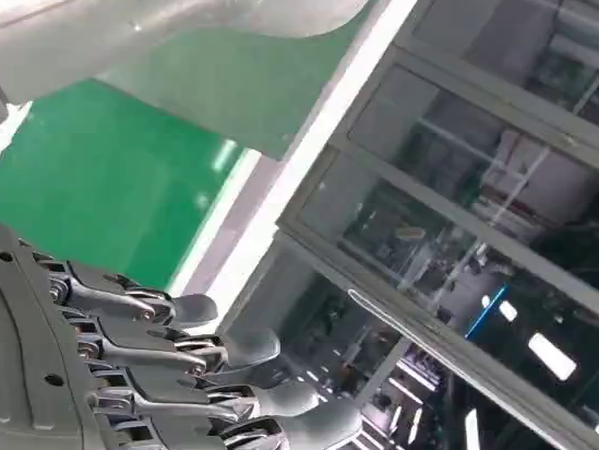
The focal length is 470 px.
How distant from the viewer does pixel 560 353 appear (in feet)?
8.165

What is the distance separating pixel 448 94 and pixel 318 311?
1423mm

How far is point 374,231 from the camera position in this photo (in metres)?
2.773

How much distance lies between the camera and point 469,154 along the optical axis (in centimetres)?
263.4

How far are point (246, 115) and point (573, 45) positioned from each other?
2.480 meters

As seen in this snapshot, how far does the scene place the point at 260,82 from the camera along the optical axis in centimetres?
61.2

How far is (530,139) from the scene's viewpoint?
8.357ft

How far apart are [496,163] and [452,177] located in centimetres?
23.1

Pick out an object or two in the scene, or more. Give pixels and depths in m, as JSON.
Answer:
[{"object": "conveyor", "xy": [114, 173], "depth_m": 0.554}]

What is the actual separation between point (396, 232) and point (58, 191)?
238.0 centimetres

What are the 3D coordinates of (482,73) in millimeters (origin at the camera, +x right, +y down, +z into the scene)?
(961, -797, 2603)

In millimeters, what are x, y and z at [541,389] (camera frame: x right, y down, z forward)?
(1245, 852, 2507)

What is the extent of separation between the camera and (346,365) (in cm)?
275.8

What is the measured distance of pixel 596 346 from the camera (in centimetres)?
244.4

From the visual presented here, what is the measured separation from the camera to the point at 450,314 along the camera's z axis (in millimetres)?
2645
